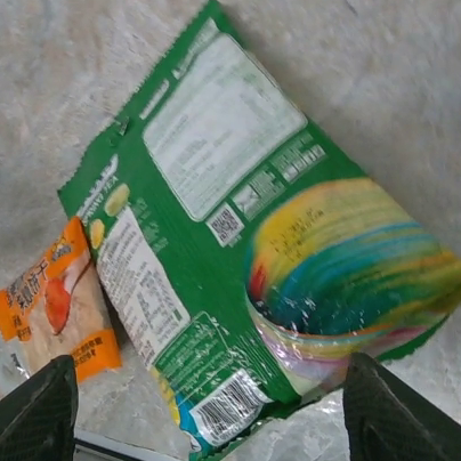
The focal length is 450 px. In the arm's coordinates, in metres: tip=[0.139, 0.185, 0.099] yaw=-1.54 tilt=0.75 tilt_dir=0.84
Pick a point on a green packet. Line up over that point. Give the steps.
Green packet: pixel (258, 261)
Going straight down, the gripper lands at: (314, 328)
Offset right in the picture ~ -0.019 m
Offset up in the picture ~ 0.022 m
Picture right, in the arm's axes = (cos(yaw), sin(yaw)) = (cos(-1.54), sin(-1.54)) = (0.031, -1.000)
Picture up, in the arm's axes = (-sin(yaw), cos(yaw)) = (1.000, 0.031)
Move = offset right * picture right + offset up * picture up = -0.019 * (0.031, -1.000) + 0.022 * (1.000, 0.031) = (0.021, 0.020) m
New position = tip + move = (0.139, 0.185) + (0.021, 0.020) = (0.160, 0.205) m
Length of the move = sqrt(0.021**2 + 0.020**2) = 0.029 m
Lined up already (within 0.02 m)? 0.029 >= 0.02, so no
